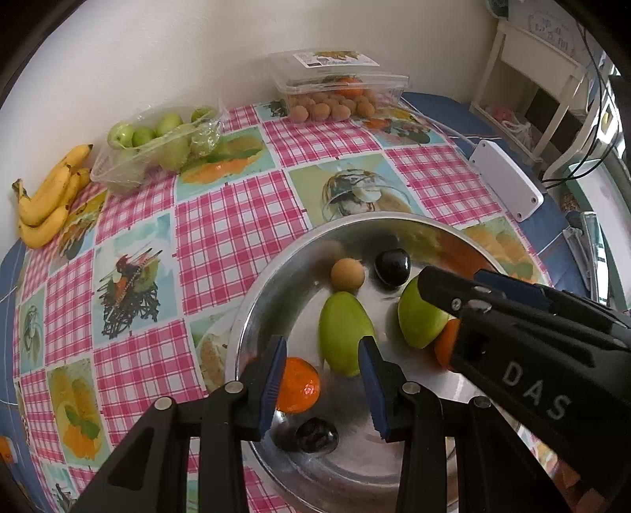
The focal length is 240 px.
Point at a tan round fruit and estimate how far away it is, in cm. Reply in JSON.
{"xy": [346, 275], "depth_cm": 17.2}
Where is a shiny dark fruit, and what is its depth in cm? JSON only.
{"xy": [392, 265], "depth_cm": 17.8}
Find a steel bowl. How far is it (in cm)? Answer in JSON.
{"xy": [276, 284], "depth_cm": 16.0}
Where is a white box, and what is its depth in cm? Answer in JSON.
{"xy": [507, 179], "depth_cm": 22.6}
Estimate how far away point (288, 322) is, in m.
0.171
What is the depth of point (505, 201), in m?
0.241
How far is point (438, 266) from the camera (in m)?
0.193
